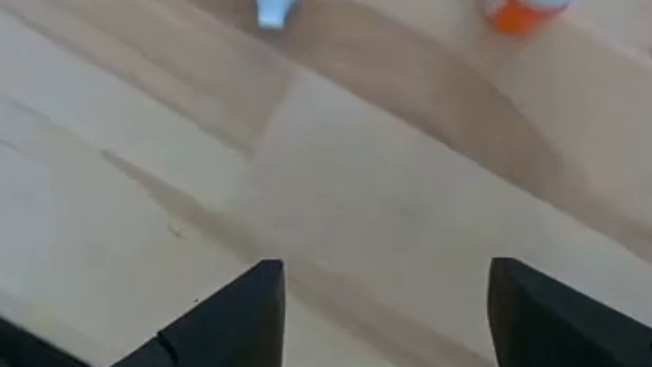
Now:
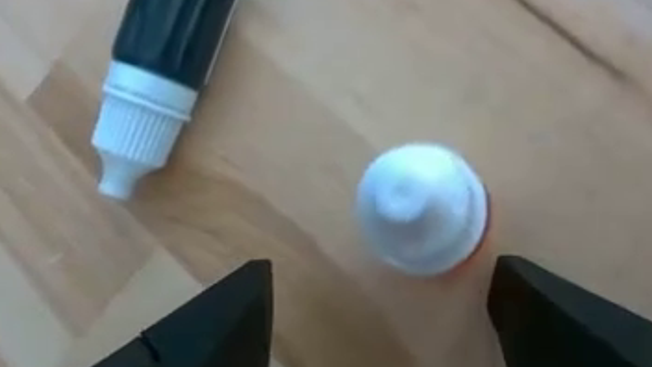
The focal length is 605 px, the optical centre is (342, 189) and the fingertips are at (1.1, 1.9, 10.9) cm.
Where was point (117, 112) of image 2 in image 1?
out of view
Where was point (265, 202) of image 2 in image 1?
[383, 14]
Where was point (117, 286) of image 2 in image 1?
[271, 109]
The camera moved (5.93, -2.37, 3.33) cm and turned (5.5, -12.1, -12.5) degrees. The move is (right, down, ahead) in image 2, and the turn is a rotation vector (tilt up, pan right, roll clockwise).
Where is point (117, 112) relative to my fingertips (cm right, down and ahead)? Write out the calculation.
Same point in image 1: out of view, so can't triangulate
Estimated depth ≈ 10.4 cm
Right of the camera = (x - centre x) · depth / focal length = (117 - 342) · 10.4 / 605 = -3.9 cm
Down from the camera = (y - centre y) · depth / focal length = (112 - 189) · 10.4 / 605 = -1.3 cm
Offset = (right, down, depth) - fingertips = (-3.9, -1.3, 10.4) - (1.1, 1.9, 10.9) = (-5.0, -3.2, -0.5) cm
Between the fingers? no
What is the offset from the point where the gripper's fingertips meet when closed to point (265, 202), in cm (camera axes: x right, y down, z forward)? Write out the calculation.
Same point in image 1: (383, 14)
Lens distortion: small
Without the rotation = (383, 14) rotated by (-5.5, 12.1, 12.5) degrees = (544, 96)
Shift in x = 544 - 265 = 279 px
Pixels from centre = 544 - 342 = 202 px
Depth = (focal length · move right - pixels from centre · move ahead) / shift = (605 · 5.93 - 202 · 3.33) / 279 = (3587.65 - 672.66) / 279 = 2914.99 / 279 = 10.4 cm
Right of the camera = (x - centre x) · depth / focal length = (265 - 342) · 10.4 / 605 = -1.3 cm
Down from the camera = (y - centre y) · depth / focal length = (202 - 189) · 10.4 / 605 = 0.2 cm
Offset = (right, down, depth) - fingertips = (-1.3, 0.2, 10.4) - (1.1, 1.9, 10.9) = (-2.4, -1.7, -0.5) cm
Between the fingers? maybe
